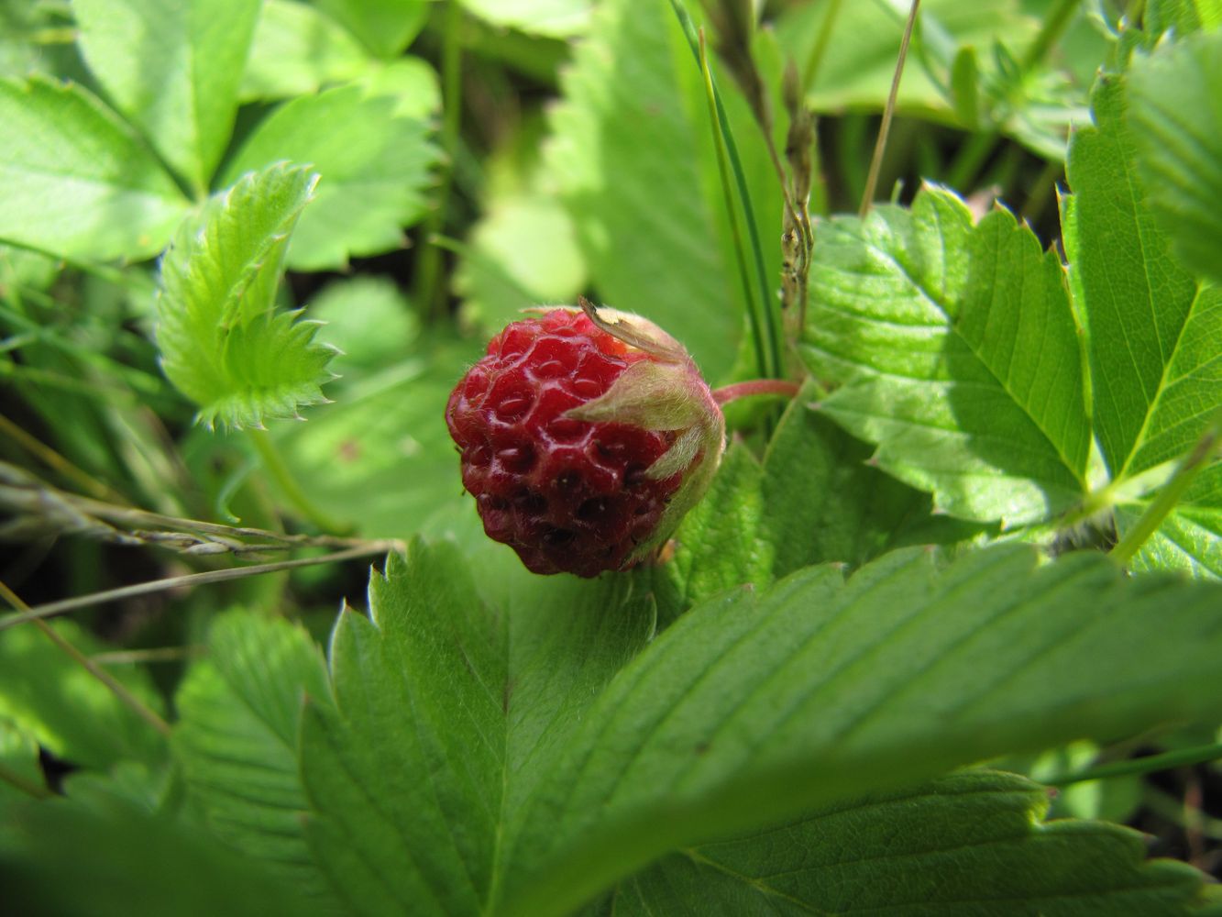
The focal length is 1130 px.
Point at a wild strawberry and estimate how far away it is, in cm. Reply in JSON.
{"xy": [583, 439], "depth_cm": 5.1}
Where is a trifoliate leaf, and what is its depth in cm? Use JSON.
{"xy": [953, 355], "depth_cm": 5.9}
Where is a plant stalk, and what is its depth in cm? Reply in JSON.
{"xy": [291, 483], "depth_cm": 7.3}
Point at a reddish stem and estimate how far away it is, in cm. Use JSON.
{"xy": [755, 389], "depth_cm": 6.0}
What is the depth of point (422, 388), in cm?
8.5
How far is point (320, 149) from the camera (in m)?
0.07
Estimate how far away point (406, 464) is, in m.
0.08
